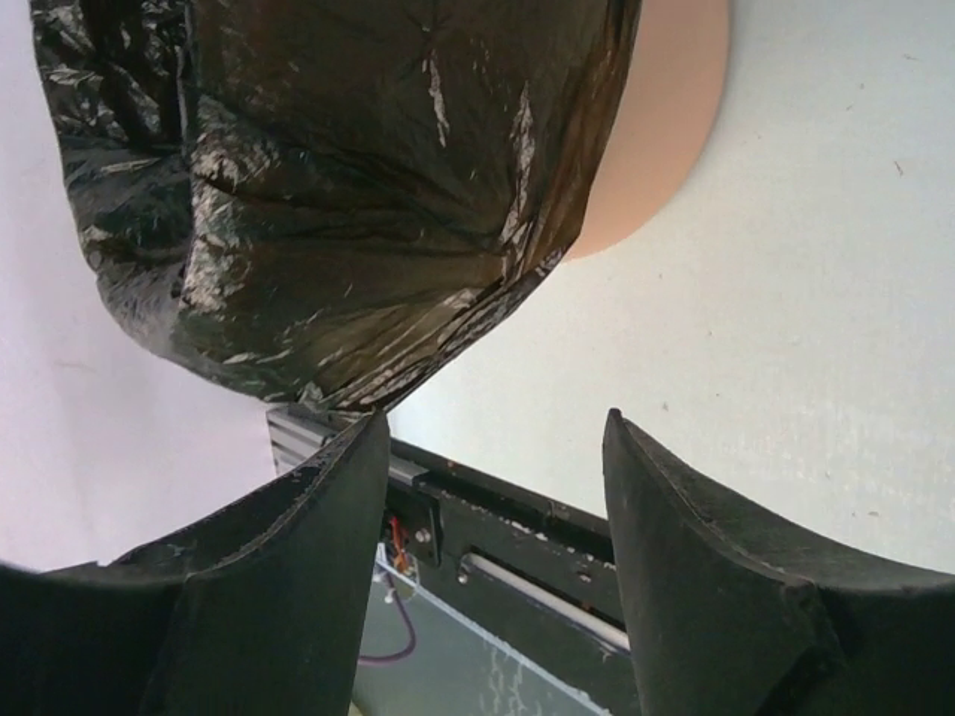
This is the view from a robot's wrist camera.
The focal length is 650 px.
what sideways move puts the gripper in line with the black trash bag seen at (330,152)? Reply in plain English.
I need to move sideways to line up with the black trash bag seen at (330,152), and the move is 4.1 centimetres to the left.

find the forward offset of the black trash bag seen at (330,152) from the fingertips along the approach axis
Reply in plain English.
Projected onto the approach axis, the distance from the fingertips to the black trash bag seen at (330,152) comes to 6.0 centimetres.

